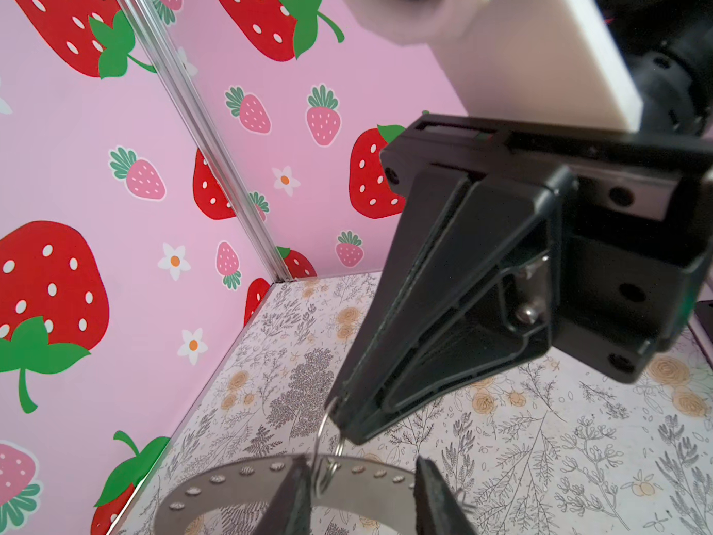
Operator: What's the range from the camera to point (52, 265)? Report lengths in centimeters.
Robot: approx. 47.3 centimeters
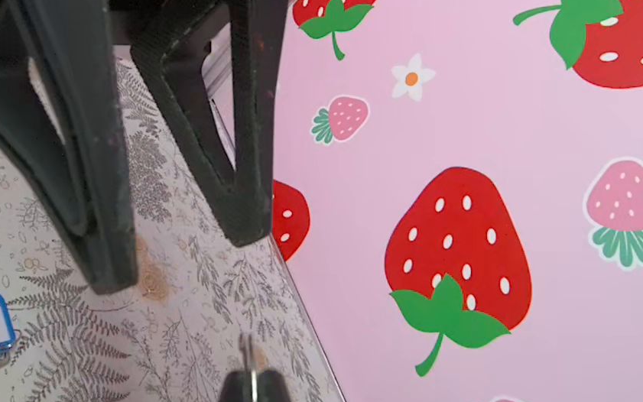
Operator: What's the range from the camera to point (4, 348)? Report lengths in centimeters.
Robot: approx. 35.8 centimeters
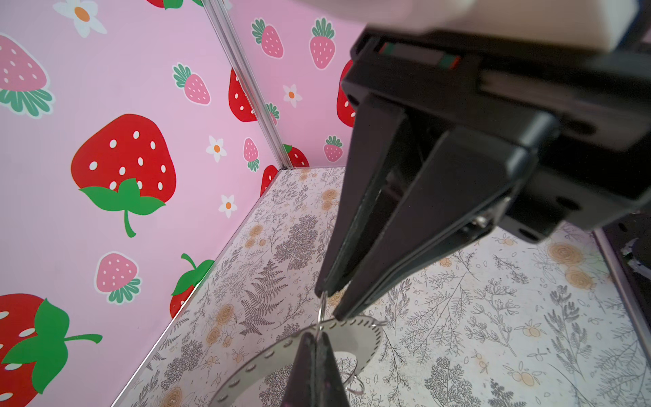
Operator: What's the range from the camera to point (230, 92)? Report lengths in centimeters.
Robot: approx. 64.8 centimeters
